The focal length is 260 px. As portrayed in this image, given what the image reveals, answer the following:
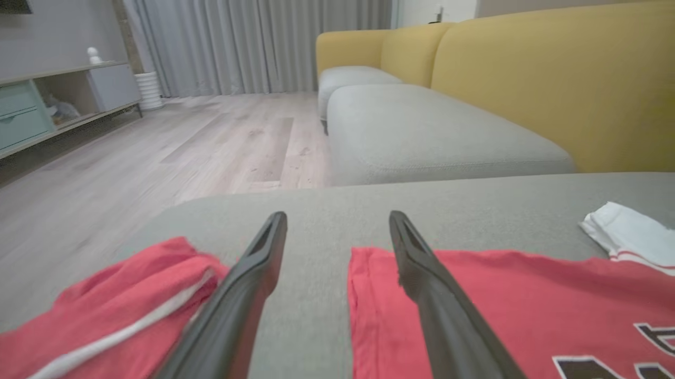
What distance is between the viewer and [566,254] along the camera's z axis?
256mm

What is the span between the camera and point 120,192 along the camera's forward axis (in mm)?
1183

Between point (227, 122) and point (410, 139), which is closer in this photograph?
point (410, 139)

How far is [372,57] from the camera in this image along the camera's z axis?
2.547 meters

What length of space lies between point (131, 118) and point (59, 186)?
1478mm

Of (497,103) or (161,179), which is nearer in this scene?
(497,103)

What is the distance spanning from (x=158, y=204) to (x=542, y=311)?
50.80 inches

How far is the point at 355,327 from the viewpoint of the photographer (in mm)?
199

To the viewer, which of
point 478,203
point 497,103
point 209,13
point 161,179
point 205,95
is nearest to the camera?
point 478,203

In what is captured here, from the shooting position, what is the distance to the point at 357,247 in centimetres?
28.4

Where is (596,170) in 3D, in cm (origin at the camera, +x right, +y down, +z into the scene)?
(64.4, -7.6, 61.3)

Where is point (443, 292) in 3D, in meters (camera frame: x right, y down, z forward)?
(0.028, 0.025, 0.069)

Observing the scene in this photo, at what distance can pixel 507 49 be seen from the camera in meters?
0.885

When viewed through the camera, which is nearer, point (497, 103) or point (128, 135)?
point (497, 103)

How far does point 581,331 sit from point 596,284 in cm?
5.2

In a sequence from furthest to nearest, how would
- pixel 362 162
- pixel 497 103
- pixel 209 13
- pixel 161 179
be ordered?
pixel 209 13 → pixel 161 179 → pixel 497 103 → pixel 362 162

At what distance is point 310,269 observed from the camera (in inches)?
10.25

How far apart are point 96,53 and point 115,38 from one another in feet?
1.698

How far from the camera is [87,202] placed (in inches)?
43.65

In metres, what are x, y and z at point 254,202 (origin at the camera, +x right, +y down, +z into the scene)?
(-0.125, 0.003, 0.390)

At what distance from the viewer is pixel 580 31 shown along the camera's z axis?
631mm

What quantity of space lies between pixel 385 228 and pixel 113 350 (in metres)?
0.261

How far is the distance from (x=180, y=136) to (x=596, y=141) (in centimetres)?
223.4
